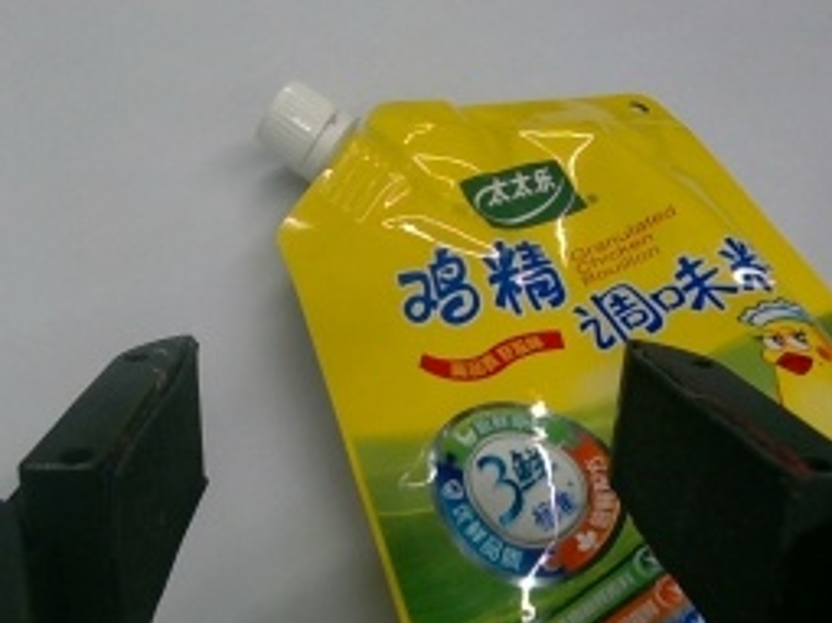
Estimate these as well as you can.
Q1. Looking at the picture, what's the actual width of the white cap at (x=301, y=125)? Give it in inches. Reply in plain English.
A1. The estimated width of the white cap at (x=301, y=125) is 0.9 inches.

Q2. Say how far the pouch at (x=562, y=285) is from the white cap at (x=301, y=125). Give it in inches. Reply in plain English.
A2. From the pouch at (x=562, y=285) to the white cap at (x=301, y=125) it is 3.2 inches.

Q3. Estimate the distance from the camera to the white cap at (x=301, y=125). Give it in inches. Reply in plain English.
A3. The distance between the lens and the white cap at (x=301, y=125) is 7.3 inches.

